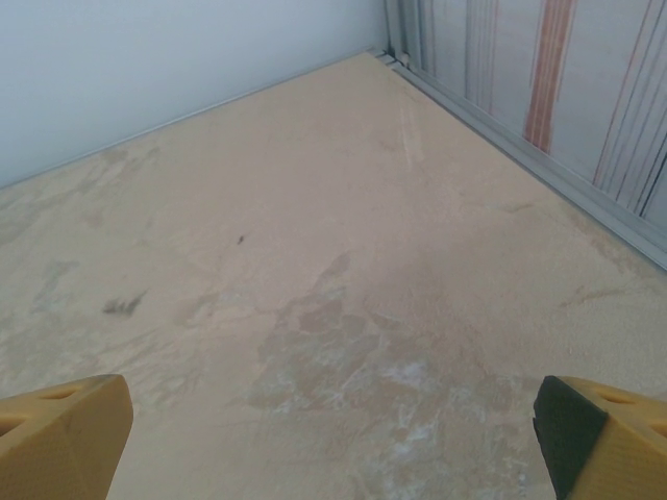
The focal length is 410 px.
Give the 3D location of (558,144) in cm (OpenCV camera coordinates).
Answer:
(20.4, -9.3, 36.5)

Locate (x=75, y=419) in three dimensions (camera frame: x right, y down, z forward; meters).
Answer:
(-0.048, 0.032, 0.076)

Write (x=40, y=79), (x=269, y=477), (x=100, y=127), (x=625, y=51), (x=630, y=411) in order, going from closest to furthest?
1. (x=630, y=411)
2. (x=269, y=477)
3. (x=625, y=51)
4. (x=40, y=79)
5. (x=100, y=127)

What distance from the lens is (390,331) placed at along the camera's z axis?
0.792ft

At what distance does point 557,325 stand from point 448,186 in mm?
134

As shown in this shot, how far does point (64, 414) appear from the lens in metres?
0.073

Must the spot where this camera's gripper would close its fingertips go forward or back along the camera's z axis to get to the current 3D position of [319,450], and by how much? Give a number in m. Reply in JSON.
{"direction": "forward", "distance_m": 0.110}

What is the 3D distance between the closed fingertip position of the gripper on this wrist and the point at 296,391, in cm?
14.3

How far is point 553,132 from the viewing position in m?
0.366

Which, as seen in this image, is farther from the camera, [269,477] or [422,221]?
[422,221]

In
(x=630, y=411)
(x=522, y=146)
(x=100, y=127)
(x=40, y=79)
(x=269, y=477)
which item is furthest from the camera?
(x=100, y=127)

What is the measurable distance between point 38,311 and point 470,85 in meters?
0.473

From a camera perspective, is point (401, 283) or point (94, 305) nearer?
point (401, 283)

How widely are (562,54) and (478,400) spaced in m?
0.284

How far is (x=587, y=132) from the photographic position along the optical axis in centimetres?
33.1

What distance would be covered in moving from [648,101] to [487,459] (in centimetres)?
25.7

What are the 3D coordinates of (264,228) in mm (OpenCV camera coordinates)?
(-53, -15, 328)

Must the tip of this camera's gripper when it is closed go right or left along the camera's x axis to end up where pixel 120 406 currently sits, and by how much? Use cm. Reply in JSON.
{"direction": "left", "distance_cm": 4.8}

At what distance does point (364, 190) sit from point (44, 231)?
313mm

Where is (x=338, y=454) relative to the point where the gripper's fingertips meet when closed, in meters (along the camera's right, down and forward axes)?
(0.003, 0.068, 0.107)

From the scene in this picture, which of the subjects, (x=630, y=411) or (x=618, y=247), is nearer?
(x=630, y=411)

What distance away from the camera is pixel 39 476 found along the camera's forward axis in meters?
0.067

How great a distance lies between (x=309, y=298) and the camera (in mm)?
271

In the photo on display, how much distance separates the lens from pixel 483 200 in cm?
29.8

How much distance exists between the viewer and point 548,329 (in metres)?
0.221

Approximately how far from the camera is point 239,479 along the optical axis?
0.202 m

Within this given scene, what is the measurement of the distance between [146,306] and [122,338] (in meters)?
0.027
